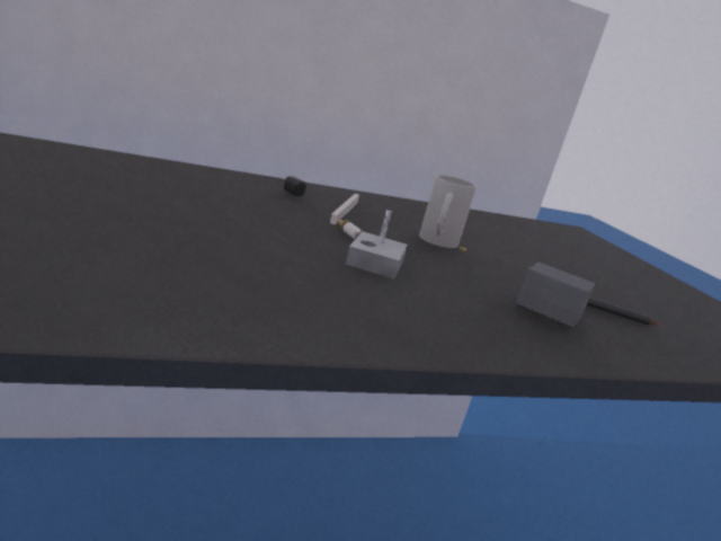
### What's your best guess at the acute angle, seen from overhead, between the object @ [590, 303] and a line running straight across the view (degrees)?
19

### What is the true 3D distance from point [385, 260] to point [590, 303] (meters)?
0.32

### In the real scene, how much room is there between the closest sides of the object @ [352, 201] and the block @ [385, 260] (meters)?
0.10

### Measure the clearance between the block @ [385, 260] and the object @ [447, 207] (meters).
0.11

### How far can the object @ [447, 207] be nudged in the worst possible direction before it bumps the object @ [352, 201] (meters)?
0.14

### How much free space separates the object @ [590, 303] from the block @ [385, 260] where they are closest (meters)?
0.26

